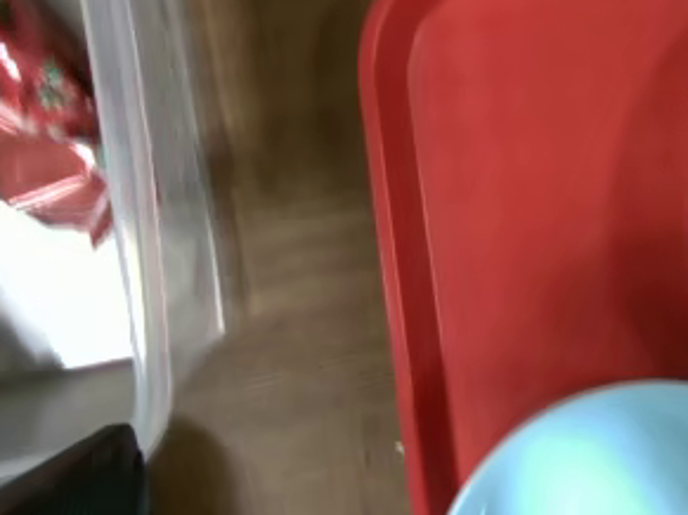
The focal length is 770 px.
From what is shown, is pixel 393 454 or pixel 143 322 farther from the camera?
pixel 393 454

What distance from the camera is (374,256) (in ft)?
0.822

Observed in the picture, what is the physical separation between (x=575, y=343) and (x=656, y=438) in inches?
1.57

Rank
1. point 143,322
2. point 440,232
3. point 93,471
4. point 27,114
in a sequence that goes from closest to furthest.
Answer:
1. point 93,471
2. point 143,322
3. point 27,114
4. point 440,232

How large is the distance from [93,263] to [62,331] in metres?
0.024

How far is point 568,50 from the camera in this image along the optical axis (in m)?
0.236

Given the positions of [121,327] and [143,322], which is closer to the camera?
[143,322]

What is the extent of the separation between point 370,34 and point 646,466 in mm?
163

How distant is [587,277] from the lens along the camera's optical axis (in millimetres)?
241

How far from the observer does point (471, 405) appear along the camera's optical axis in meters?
0.248

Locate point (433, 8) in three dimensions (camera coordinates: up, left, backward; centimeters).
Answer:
(8.0, -2.9, -24.0)

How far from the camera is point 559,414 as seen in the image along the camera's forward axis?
0.198 metres

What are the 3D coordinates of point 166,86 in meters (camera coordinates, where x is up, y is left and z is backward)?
(0.043, 0.043, -0.197)

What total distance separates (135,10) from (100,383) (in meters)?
0.137

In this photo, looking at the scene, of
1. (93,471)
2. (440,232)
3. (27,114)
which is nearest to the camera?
(93,471)

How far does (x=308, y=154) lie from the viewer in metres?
0.251

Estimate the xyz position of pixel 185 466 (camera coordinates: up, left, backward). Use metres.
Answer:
(-0.066, 0.049, -0.262)

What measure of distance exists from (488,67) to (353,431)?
12.5 centimetres

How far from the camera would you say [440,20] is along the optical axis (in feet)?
0.789

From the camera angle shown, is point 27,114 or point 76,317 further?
point 76,317

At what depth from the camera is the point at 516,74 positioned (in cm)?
23.9

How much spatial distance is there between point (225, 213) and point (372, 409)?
7.9 cm

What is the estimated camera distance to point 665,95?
234mm
